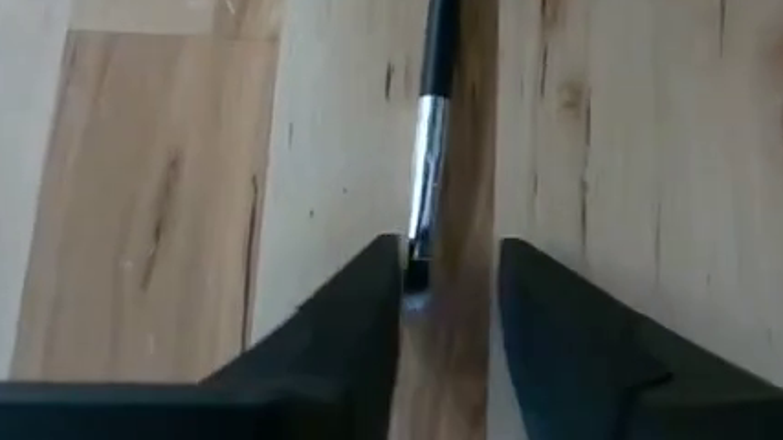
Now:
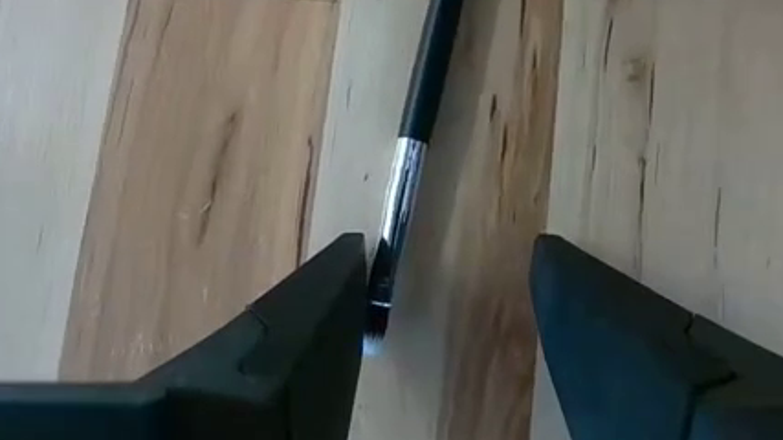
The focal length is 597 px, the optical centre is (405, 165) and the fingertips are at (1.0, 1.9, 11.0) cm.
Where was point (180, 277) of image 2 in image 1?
[126, 325]
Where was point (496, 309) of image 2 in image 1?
[446, 338]
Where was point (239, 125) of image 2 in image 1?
[181, 167]
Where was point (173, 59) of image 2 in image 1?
[112, 103]
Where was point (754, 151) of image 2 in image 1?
[687, 168]
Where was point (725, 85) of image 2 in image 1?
[656, 107]
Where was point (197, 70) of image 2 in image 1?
[137, 113]
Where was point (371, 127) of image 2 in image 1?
[315, 163]
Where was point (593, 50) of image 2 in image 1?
[529, 79]
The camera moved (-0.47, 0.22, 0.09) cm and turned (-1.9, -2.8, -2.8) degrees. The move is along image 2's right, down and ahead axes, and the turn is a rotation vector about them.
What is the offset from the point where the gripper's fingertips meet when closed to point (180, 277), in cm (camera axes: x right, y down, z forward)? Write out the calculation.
In image 1: (126, 325)
Lens distortion: small
Without the rotation = (126, 325) rotated by (1.9, 2.8, 2.8) degrees = (156, 288)
Parallax in x = 156 - 180 = -24 px
Pixels from centre = 156 - 405 = -249 px
Depth = (focal length × move right - pixels from centre × move ahead) / parallax = (597 × (-0.47) - (-249) × 0.09) / (-24) = (-280.59 - (-22.41)) / (-24) = -258.18 / (-24) = 10.8 cm
Right of the camera = (x - centre x) × depth / focal length = (180 - 405) × 10.8 / 597 = -4.1 cm
Down from the camera = (y - centre y) × depth / focal length = (277 - 165) × 10.8 / 597 = 2.0 cm
Offset = (right, down, depth) - fingertips = (-4.1, 2.0, 10.8) - (1.0, 1.9, 11.0) = (-5.1, 0.1, -0.2) cm
Would the fingertips close on that exact spot? no
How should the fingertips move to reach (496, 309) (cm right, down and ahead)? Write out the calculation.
In image 1: (446, 338)
Lens distortion: small
Without the rotation = (446, 338) rotated by (1.9, 2.8, 2.8) degrees = (467, 320)
Parallax in x = 467 - 496 = -29 px
Pixels from centre = 467 - 405 = 62 px
Depth = (focal length × move right - pixels from centre × move ahead) / parallax = (597 × (-0.47) - 62 × 0.09) / (-29) = (-280.59 - 5.58) / (-29) = -286.17 / (-29) = 9.9 cm
Right of the camera = (x - centre x) × depth / focal length = (496 - 405) × 9.9 / 597 = 1.5 cm
Down from the camera = (y - centre y) × depth / focal length = (309 - 165) × 9.9 / 597 = 2.4 cm
Offset = (right, down, depth) - fingertips = (1.5, 2.4, 9.9) - (1.0, 1.9, 11.0) = (0.5, 0.5, -1.1) cm
Would the fingertips close on that exact spot? yes
